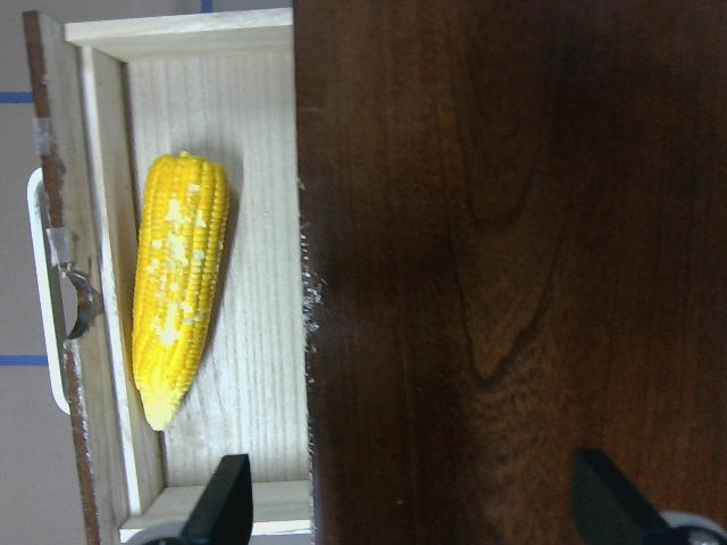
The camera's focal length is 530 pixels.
Input: The gripper tips — how far from the white handle @ [49, 283]?
A) 44 centimetres
B) 70 centimetres
C) 28 centimetres
D) 18 centimetres
Output: C) 28 centimetres
